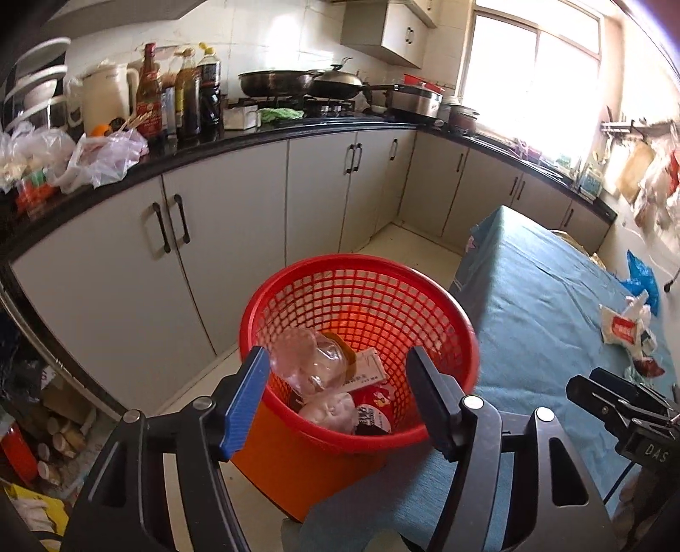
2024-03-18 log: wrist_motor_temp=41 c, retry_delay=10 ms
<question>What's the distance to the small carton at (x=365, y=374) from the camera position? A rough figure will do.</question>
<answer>32 cm</answer>
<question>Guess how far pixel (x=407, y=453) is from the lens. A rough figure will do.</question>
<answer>16 cm</answer>
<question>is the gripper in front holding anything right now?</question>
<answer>no, its jaws are open and there doesn't seem to be anything gripped between them.</answer>
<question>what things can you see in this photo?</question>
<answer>there's a red basket with some packaged items in it, grey cabinets, a dark countertop with bottles, pans and plastic bags, a window and a table with a blue cloth.</answer>
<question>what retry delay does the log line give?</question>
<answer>10 ms</answer>
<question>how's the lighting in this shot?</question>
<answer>bright daylight comes through the window, which looks blown out, while the rest of the room is lit well enough to see.</answer>
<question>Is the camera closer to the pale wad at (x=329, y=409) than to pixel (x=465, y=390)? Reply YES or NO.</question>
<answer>NO</answer>
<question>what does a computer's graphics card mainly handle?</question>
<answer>rendering images and video</answer>
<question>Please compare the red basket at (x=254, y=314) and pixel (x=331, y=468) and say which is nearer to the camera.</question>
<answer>The red basket at (x=254, y=314)</answer>
